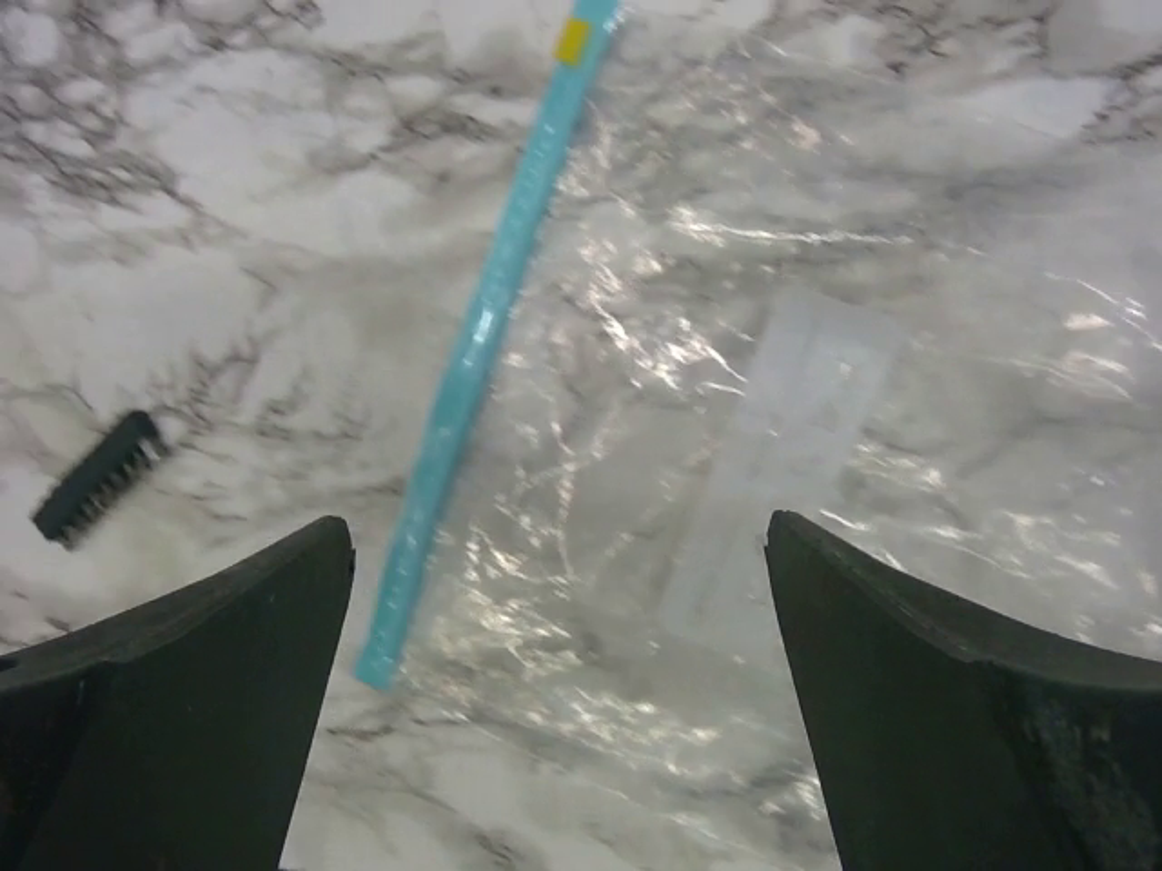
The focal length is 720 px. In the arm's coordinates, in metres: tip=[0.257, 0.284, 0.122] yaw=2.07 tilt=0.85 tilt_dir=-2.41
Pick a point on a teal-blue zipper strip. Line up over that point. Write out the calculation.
Teal-blue zipper strip: pixel (587, 40)
Going straight down, the gripper lands at: (647, 479)
Error right in the image ≈ -0.018 m
Error up in the image ≈ 0.152 m
Image right, in the arm's axes = (cos(yaw), sin(yaw)) = (cos(2.07), sin(2.07)) = (-0.479, 0.878)
Image up, in the arm's axes = (-sin(yaw), cos(yaw)) = (-0.878, -0.479)
Move = error right * image right + error up * image up = -0.018 * (-0.479, 0.878) + 0.152 * (-0.878, -0.479) = (-0.125, -0.089) m
New position = tip + move = (0.257, 0.284) + (-0.125, -0.089) = (0.132, 0.195) m
Distance to move = sqrt((-0.125)^2 + (-0.089)^2) = 0.153 m
Lined up to begin with (within 0.02 m)? 0.153 >= 0.02, so no
